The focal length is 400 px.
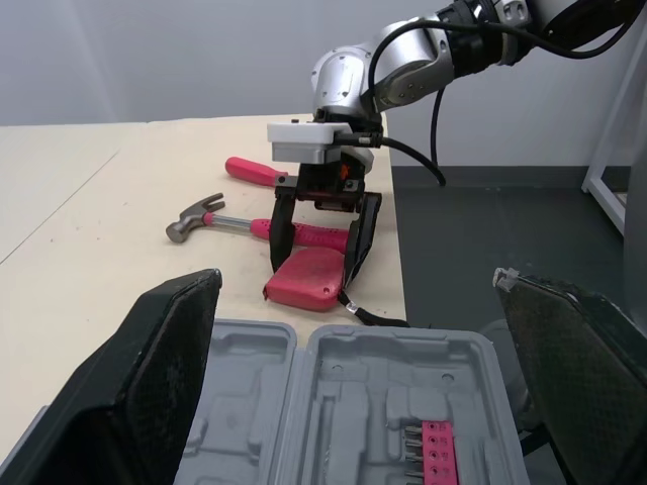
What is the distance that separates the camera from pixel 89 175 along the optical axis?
51.6 cm

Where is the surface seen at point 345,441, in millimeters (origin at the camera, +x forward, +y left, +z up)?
(215, -9, -107)

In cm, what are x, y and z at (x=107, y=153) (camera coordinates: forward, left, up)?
(56.3, 31.7, 13.3)

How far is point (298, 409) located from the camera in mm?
227

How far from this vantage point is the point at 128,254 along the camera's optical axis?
38.5 centimetres

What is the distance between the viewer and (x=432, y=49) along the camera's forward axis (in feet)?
0.957

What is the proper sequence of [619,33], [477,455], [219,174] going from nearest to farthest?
[477,455], [619,33], [219,174]

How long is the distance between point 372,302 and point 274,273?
0.091 metres

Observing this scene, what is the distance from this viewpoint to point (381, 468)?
8.38 inches

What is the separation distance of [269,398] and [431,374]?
103mm

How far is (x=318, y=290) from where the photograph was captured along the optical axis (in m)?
0.304

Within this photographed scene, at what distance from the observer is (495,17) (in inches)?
11.19

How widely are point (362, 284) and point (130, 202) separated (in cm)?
30.0

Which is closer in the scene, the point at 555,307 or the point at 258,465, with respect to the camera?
the point at 555,307

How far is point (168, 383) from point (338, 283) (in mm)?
244

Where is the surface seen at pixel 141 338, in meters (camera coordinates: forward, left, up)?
(0.064, 0.030, -0.015)

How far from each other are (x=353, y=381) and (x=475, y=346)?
0.267 ft

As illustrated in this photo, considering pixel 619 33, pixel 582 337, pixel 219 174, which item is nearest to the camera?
pixel 582 337

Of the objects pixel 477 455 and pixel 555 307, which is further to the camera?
pixel 477 455

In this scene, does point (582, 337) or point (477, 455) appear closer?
point (582, 337)

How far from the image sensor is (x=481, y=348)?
24.9cm

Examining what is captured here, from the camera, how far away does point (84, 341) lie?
0.308 metres

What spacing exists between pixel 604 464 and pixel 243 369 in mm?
231
